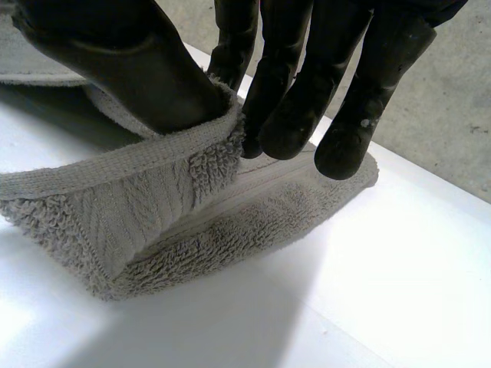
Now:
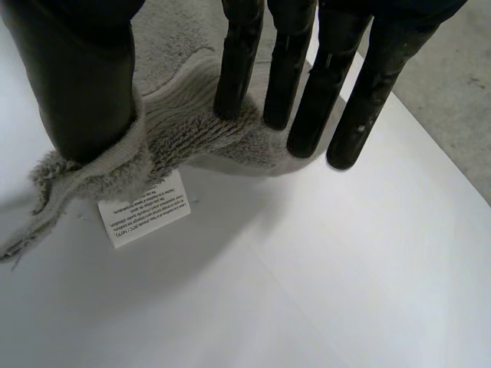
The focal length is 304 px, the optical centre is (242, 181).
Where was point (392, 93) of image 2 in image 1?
[403, 158]
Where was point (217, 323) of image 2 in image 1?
out of view
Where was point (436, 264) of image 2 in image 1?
out of view
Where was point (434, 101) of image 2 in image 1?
[447, 155]
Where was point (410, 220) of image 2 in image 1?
out of view
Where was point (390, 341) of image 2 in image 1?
out of view
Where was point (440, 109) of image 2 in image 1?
[456, 160]
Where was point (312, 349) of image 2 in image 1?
out of view
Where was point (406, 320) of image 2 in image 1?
out of view
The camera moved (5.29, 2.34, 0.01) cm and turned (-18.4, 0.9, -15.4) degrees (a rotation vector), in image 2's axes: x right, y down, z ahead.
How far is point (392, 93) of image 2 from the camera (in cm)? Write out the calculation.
Match in image 1: (403, 158)
Lens distortion: small
Corrected for the turn = (403, 158) rotated by (18.4, -0.9, 15.4) degrees = (419, 103)
Disparity in x = 419 - 392 = 27 px
Pixels from centre = 419 - 242 = 177 px
Depth = (focal length * move right - pixels from centre * move ahead) / disparity = (304 * 5.29 - 177 * 0.01) / 27 = (1608.16 - 1.77) / 27 = 1606.39 / 27 = 59.5 cm
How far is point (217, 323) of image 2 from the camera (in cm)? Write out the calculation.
Match in image 1: out of view, so can't triangulate
Depth ~ 15.2 cm
